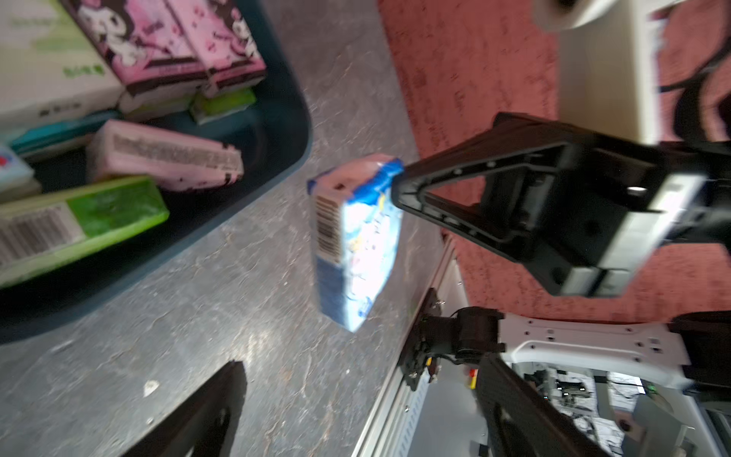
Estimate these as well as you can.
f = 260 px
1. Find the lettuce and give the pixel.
I don't see the lettuce anywhere in the frame.
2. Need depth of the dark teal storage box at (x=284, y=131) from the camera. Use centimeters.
The estimated depth of the dark teal storage box at (x=284, y=131) from the camera is 25.4 centimetres.
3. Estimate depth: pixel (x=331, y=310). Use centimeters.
The distance from the camera to pixel (x=331, y=310) is 12.9 centimetres.
